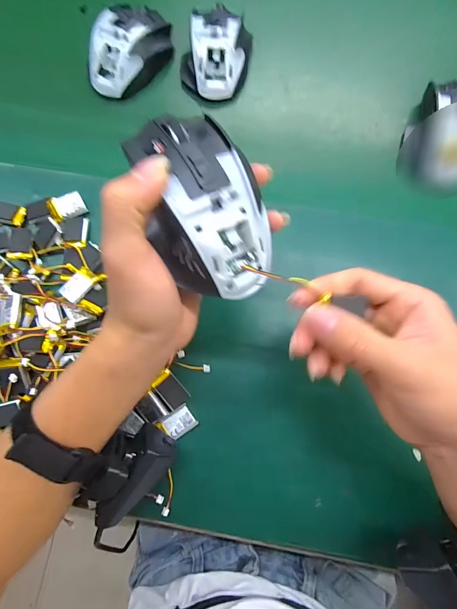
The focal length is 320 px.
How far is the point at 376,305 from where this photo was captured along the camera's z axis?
0.642 feet

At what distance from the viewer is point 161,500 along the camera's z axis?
0.255 meters

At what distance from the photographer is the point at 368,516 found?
0.790 ft

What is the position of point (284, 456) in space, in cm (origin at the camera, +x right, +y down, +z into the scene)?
(4.8, 12.9, 26.9)

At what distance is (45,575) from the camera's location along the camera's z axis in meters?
0.933

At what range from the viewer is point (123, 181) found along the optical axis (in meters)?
0.151

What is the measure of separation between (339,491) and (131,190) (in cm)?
26.6

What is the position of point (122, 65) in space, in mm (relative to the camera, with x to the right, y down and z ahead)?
(-115, -258, 341)

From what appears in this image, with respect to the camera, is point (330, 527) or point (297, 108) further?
point (297, 108)

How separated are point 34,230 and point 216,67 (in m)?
0.260

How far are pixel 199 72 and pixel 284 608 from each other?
542 mm

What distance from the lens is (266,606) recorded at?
295 millimetres

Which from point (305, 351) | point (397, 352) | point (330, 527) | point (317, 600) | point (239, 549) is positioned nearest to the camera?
point (397, 352)

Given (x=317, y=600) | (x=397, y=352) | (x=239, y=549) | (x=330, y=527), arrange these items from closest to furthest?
(x=397, y=352), (x=330, y=527), (x=317, y=600), (x=239, y=549)

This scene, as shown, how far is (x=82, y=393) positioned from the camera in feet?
0.631

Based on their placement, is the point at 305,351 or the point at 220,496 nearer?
the point at 305,351

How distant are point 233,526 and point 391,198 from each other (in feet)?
1.162

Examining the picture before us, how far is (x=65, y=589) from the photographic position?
3.102 feet

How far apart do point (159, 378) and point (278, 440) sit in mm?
115

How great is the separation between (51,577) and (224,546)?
3.079 ft

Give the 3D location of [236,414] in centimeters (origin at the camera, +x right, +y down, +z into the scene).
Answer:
(0.7, 9.7, 27.8)

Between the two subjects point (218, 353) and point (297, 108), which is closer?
point (218, 353)

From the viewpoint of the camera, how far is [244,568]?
1.122 feet
